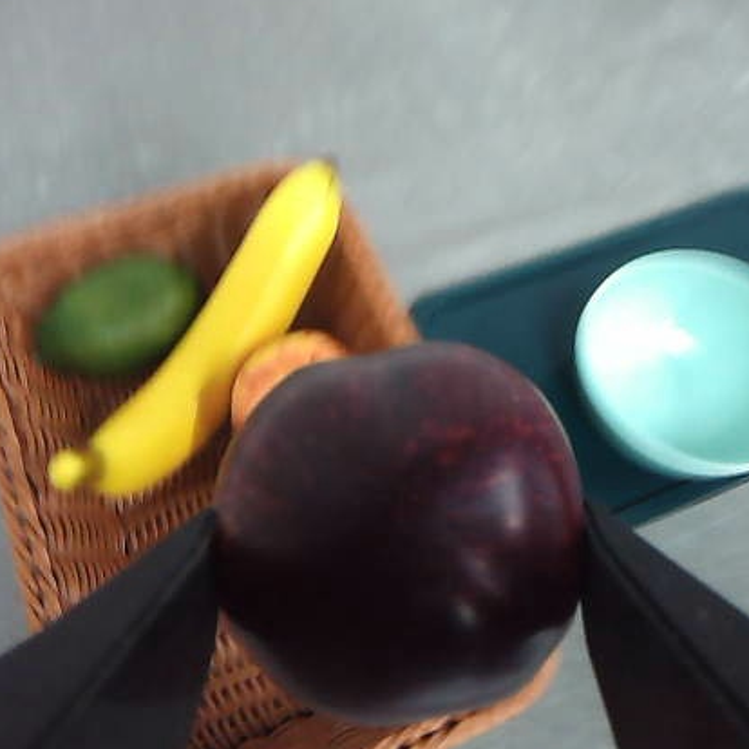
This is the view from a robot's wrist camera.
(1) Does the right side of the frame lie nearer to the green fruit at (120, 313) than the left side does?
Solution: no
(2) Starting from the centre of the picture, which direction leads toward the banana, left or right?
Solution: left
